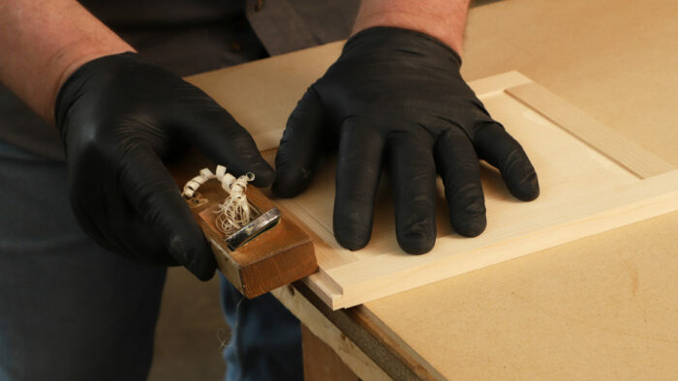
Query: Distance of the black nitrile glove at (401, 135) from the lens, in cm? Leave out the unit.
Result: 68.9
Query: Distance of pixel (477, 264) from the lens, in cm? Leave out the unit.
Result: 63.9
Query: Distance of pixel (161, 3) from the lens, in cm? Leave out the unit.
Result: 91.4
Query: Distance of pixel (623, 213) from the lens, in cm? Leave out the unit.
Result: 66.1
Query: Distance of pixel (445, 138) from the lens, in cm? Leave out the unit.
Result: 69.5
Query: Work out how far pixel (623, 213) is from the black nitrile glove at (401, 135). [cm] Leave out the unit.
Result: 15.0
